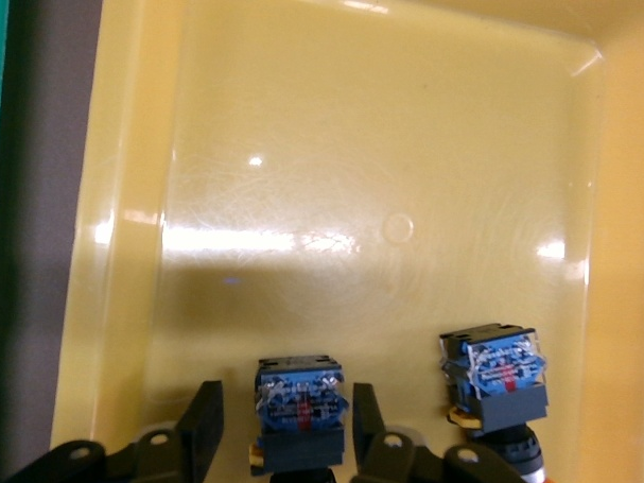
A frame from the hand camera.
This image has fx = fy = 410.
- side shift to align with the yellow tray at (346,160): right 2.5 centimetres
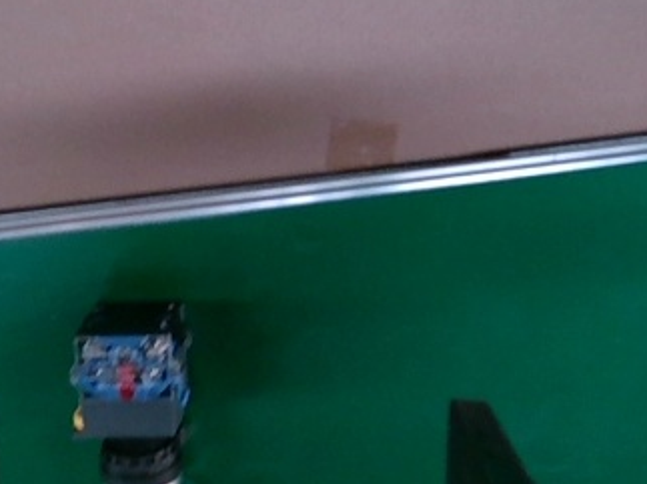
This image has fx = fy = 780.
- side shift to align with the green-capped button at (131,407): left 3.7 centimetres
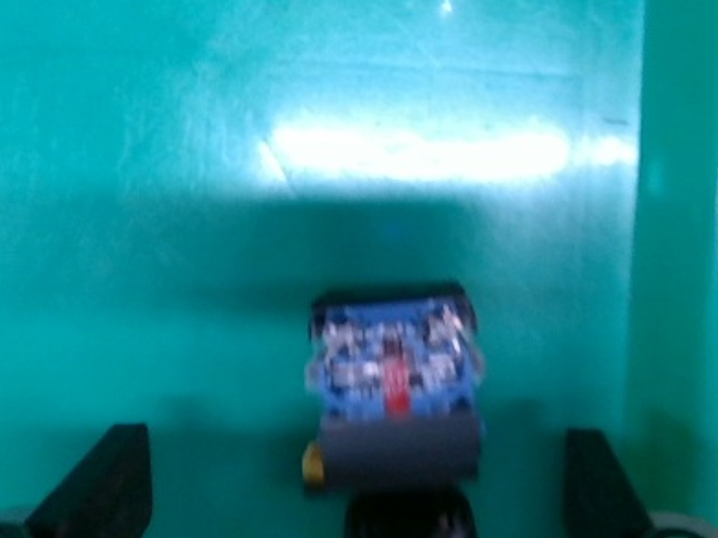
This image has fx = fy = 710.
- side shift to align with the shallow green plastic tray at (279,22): left 2.1 centimetres
